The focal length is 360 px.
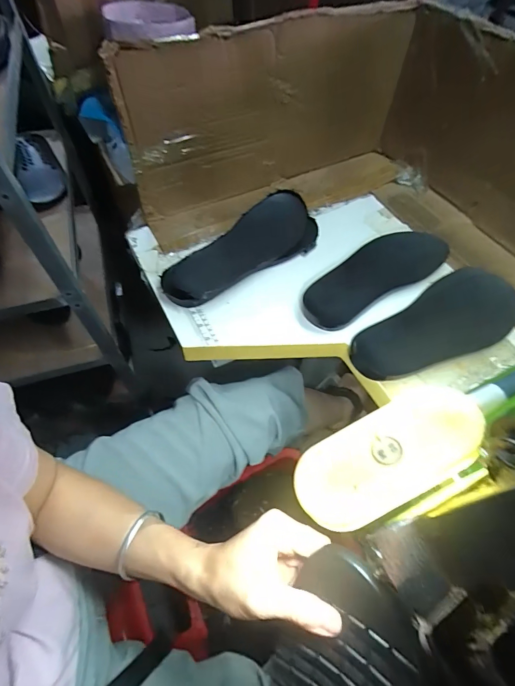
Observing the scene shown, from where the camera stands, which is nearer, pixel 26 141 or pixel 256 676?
pixel 256 676

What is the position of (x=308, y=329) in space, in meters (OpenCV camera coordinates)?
(0.074, -0.020, 0.522)

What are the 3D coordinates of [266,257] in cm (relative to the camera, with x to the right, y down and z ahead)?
(1.4, -13.2, 56.0)

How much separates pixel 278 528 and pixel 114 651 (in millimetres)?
335

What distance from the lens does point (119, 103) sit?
0.497 meters

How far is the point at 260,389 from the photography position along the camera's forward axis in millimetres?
571

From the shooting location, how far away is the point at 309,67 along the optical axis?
21.87 inches

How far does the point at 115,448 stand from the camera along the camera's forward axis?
20.60 inches

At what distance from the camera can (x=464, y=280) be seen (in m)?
0.551

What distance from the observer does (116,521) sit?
0.342 metres

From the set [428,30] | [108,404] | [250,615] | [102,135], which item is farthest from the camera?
[108,404]

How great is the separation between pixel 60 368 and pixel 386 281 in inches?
28.92

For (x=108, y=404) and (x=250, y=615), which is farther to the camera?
(x=108, y=404)

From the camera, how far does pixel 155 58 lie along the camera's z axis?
493mm

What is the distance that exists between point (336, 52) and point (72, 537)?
723 millimetres

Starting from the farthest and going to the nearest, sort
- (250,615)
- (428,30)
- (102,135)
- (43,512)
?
(102,135), (428,30), (43,512), (250,615)

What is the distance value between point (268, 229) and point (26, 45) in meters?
0.764

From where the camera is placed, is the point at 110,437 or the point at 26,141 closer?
the point at 110,437

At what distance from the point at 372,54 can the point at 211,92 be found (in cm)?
30.6

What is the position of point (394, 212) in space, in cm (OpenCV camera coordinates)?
(24.3, -23.2, 64.4)

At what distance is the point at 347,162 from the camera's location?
0.697 meters

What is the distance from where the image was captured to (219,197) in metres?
0.639

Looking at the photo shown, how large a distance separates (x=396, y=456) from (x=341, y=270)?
43.8cm
